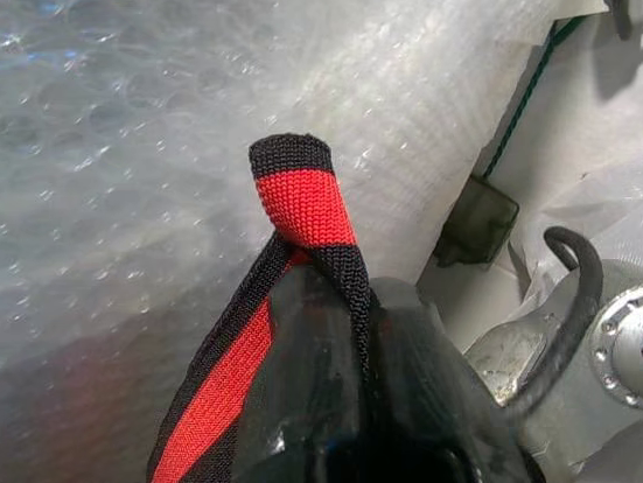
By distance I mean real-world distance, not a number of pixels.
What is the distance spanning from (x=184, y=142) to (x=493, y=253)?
53.6cm

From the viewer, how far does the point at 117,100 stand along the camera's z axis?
0.339 ft

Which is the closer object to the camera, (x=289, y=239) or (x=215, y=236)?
(x=289, y=239)

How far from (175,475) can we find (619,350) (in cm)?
17.6

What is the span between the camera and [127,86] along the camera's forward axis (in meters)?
0.104

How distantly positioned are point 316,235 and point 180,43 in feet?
0.204

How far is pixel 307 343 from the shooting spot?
0.067m

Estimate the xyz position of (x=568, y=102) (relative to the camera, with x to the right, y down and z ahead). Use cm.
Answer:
(27.9, -15.7, 52.6)

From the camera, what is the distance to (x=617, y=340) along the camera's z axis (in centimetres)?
19.1

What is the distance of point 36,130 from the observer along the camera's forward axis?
0.309 ft

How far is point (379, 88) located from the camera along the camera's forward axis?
0.177m

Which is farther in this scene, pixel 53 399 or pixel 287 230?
pixel 53 399

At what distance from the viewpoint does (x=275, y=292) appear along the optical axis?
3.42 inches

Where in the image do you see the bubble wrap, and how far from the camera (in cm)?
[105,170], 11.0 cm

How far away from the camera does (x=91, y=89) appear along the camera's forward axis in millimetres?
97

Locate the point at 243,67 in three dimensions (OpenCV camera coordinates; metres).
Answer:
(-0.021, -0.048, 0.128)

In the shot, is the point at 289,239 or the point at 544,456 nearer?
the point at 289,239

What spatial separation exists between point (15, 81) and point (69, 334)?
7.0cm
